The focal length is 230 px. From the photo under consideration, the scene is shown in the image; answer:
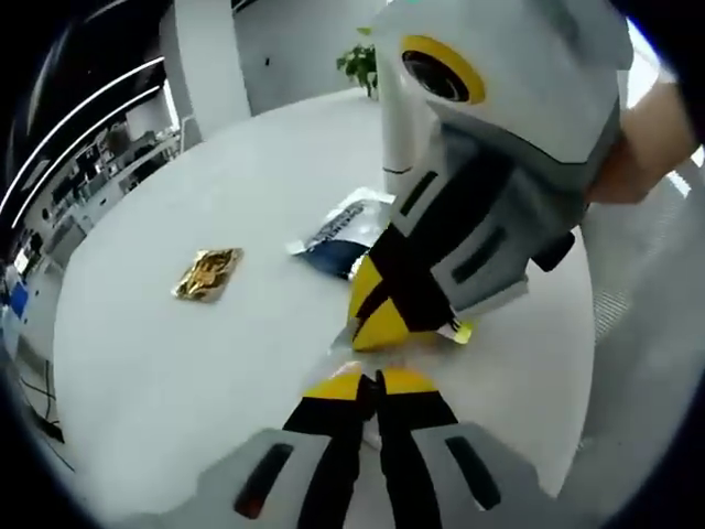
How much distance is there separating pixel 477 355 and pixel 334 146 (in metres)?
0.390

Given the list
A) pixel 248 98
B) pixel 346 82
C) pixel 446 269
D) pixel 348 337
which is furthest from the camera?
pixel 248 98

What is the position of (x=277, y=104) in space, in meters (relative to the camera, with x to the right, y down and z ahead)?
(-1.119, -2.218, 2.535)

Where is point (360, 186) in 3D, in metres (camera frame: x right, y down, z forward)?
(0.003, -0.092, 0.267)

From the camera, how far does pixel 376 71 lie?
669mm

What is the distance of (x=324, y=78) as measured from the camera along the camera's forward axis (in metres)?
2.080

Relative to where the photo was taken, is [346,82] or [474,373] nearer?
[474,373]

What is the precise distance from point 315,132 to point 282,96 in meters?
2.915

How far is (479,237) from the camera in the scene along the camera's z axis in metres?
0.079

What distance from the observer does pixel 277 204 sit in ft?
0.849

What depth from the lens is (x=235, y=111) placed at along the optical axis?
2.076 metres

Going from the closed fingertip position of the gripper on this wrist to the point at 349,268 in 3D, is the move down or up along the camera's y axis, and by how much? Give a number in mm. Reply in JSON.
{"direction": "up", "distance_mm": 48}

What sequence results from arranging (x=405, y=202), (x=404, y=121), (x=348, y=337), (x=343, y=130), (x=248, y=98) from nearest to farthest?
(x=405, y=202) < (x=348, y=337) < (x=404, y=121) < (x=343, y=130) < (x=248, y=98)

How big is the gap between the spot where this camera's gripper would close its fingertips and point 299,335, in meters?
0.043

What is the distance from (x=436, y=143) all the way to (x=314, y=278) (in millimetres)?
128

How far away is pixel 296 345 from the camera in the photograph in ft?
0.464

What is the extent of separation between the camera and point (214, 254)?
21.0 centimetres

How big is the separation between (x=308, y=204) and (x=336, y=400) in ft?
0.705

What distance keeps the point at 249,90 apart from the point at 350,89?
244.4 centimetres

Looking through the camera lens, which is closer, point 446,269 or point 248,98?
point 446,269

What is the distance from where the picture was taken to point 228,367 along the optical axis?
0.131 m

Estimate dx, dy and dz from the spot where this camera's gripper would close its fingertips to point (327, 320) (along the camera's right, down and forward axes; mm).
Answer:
(-18, -13, 28)

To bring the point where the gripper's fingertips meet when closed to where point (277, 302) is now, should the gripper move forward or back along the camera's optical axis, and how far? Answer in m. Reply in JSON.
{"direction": "forward", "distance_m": 0.041}

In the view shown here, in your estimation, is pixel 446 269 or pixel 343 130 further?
pixel 343 130

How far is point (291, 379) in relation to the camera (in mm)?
126

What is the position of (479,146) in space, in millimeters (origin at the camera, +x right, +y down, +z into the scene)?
(51, -49, 78)

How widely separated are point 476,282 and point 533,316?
109mm
